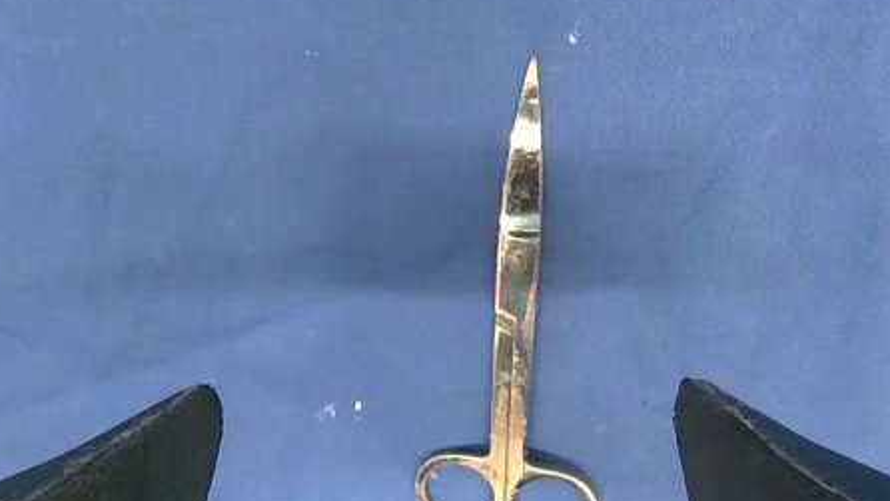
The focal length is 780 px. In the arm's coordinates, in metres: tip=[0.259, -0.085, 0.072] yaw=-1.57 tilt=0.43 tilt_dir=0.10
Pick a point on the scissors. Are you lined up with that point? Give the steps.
Scissors: at (503, 466)
Spot straight below the gripper: (466, 273)
Gap right in the image ~ 0.010 m
Gap up in the image ~ -0.058 m
Image right, in the arm's axes = (cos(yaw), sin(yaw)) = (cos(-1.57), sin(-1.57)) = (0.001, -1.000)
Image up, in the arm's axes = (-sin(yaw), cos(yaw)) = (1.000, 0.001)
Move = gap right * image right + gap up * image up = 0.010 * (0.001, -1.000) + (-0.058) * (1.000, 0.001) = (-0.058, -0.010) m
Goal = tip + move = (0.259, -0.085) + (-0.058, -0.010) = (0.201, -0.095) m
Distance to move = sqrt((-0.058)**2 + (-0.010)**2) = 0.059 m
Lined up (within 0.02 m)? 0.059 >= 0.02, so no
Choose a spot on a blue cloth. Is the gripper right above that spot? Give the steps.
Blue cloth: at (188, 42)
Spot straight below the gripper: (466, 273)
Gap right in the image ~ -0.065 m
Gap up in the image ~ 0.057 m
Image right, in the arm's axes = (cos(yaw), sin(yaw)) = (cos(-1.57), sin(-1.57)) = (0.001, -1.000)
Image up, in the arm's axes = (-sin(yaw), cos(yaw)) = (1.000, 0.001)
Move = gap right * image right + gap up * image up = -0.065 * (0.001, -1.000) + 0.057 * (1.000, 0.001) = (0.057, 0.065) m
Goal = tip + move = (0.259, -0.085) + (0.057, 0.065) = (0.316, -0.020) m
Distance to move = sqrt(0.057**2 + 0.065**2) = 0.086 m
Lined up (within 0.02 m)? 0.086 >= 0.02, so no
